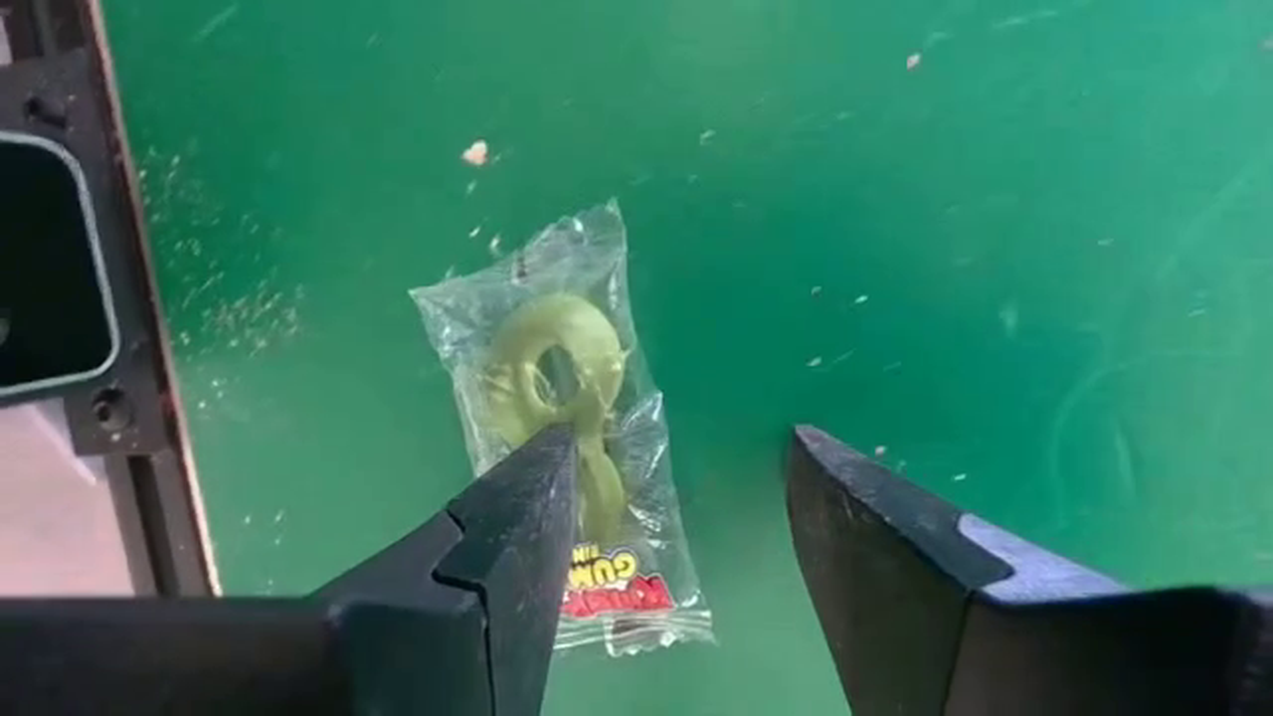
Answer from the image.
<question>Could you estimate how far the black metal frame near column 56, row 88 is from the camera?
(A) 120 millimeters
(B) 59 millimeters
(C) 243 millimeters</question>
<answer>A</answer>
